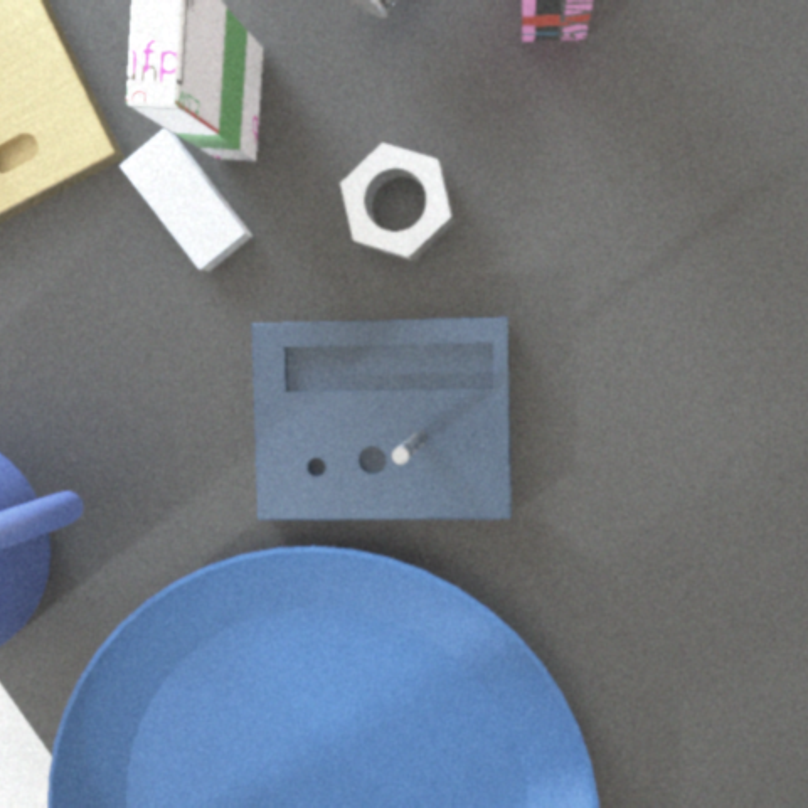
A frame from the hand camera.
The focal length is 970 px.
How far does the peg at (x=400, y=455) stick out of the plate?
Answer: Approx. 5.3 centimeters.
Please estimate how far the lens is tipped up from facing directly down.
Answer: Approx. 8°.
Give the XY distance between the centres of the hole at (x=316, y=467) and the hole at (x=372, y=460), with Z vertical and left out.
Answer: Approx. 1.9 centimeters.
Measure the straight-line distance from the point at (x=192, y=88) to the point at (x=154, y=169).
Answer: Approx. 6.5 centimeters.
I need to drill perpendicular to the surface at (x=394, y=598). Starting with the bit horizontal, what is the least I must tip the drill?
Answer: Approx. 66°.
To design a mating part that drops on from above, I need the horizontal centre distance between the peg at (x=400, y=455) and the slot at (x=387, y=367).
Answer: Approx. 2.5 centimeters.
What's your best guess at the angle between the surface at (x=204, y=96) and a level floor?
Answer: Approx. 90°.
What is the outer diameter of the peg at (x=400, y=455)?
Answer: Approx. 0.5 centimeters.
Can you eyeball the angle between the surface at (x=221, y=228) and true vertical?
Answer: Approx. 90°.
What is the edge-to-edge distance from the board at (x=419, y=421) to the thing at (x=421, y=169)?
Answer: Approx. 2.0 centimeters.
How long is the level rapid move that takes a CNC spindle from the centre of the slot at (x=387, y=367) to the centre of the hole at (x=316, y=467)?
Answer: Approx. 4.1 centimeters.
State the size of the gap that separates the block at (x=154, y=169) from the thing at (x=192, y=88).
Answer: Approx. 0.7 centimeters.
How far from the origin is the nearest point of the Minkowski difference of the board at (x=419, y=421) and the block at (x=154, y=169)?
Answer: Approx. 2.6 centimeters.
